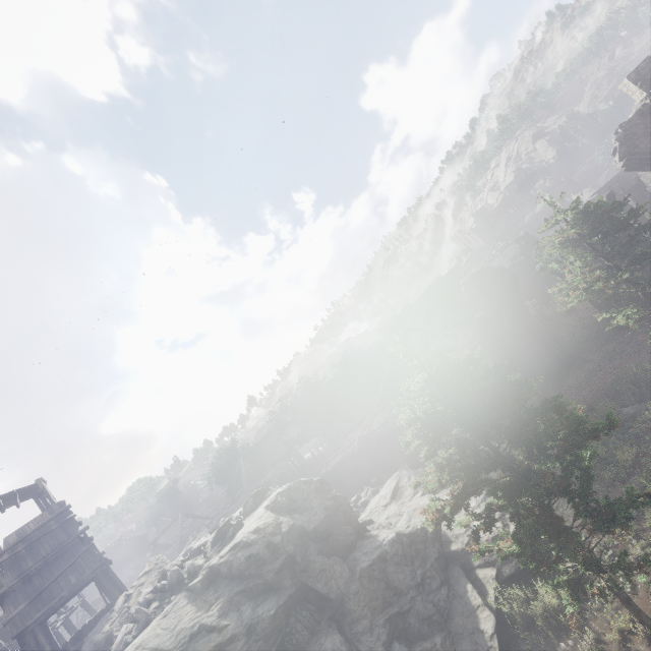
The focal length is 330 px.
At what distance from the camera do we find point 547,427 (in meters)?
7.18

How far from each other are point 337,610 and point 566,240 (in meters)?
16.4

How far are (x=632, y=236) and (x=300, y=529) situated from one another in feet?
57.1

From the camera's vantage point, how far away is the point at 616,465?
38.1 ft

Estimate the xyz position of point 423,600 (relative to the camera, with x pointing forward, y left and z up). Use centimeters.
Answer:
(1038, -313, -878)

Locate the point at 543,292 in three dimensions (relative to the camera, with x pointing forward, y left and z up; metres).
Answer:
(38.28, -25.66, 3.89)

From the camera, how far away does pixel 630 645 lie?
7117 millimetres

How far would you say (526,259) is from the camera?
5109 cm

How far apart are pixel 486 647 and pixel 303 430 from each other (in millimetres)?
39727

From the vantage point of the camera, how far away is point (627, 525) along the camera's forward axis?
5414 mm

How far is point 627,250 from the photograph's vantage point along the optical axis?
12.5 m

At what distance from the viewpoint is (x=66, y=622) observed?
72.2 ft

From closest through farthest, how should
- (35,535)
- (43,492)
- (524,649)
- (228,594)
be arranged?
(524,649), (228,594), (35,535), (43,492)

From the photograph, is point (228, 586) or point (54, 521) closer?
point (228, 586)

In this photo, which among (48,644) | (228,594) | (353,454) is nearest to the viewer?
(228,594)

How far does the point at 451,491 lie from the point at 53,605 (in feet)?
62.8

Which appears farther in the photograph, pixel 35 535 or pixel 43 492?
pixel 43 492

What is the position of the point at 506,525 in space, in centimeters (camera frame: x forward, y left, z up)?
(1103, -612, -677)

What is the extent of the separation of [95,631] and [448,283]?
42108 mm

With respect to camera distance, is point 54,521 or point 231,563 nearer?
point 231,563

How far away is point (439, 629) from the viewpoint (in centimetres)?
963

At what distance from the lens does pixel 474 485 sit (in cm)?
793

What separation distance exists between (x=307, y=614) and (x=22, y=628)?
13699 mm
